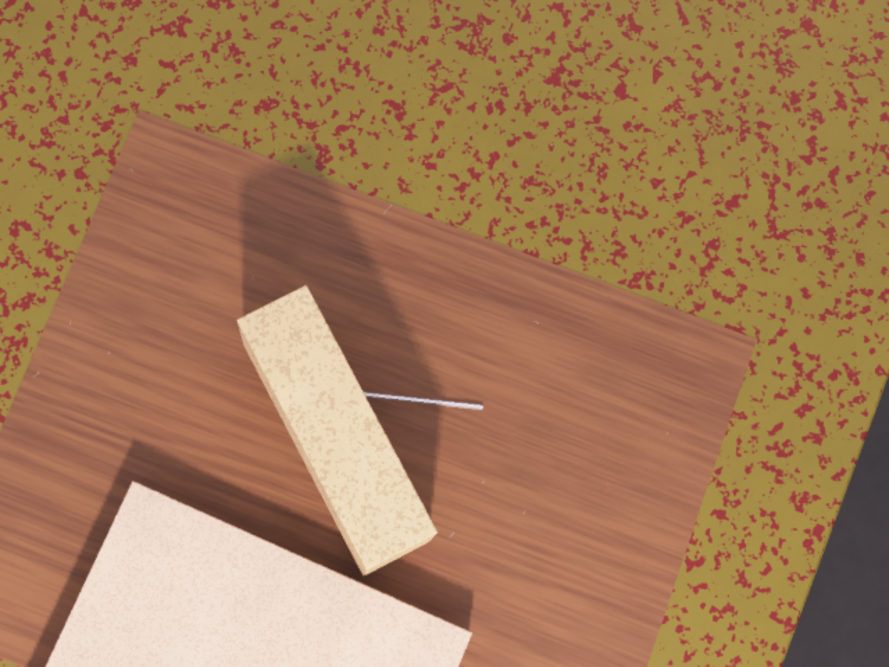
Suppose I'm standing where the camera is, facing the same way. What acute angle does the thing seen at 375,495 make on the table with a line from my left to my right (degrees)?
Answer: approximately 62 degrees
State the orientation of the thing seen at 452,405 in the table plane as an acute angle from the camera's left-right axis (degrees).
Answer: approximately 5 degrees
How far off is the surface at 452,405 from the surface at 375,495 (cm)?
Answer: approximately 12.1 centimetres
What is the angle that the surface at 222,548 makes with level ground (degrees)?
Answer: approximately 0 degrees
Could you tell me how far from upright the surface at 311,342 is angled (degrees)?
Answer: approximately 90 degrees
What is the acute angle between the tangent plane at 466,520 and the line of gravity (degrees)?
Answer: approximately 90 degrees
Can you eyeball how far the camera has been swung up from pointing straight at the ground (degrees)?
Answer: approximately 12 degrees
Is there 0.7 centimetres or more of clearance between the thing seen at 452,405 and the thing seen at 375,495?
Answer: no
